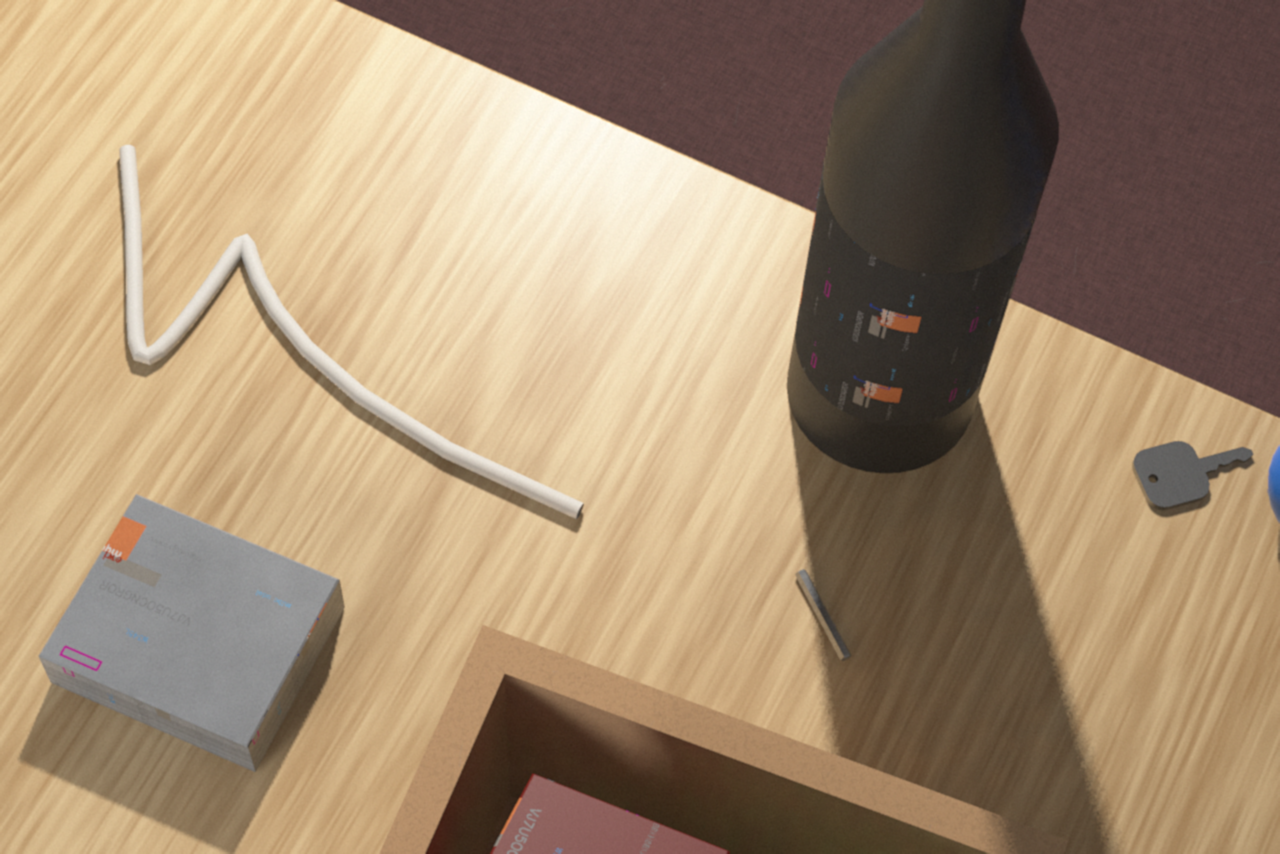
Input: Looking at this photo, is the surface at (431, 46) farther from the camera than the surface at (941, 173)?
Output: yes
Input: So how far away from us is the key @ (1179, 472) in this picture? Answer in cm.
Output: roughly 97.5 cm
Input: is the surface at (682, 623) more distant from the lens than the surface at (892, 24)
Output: no
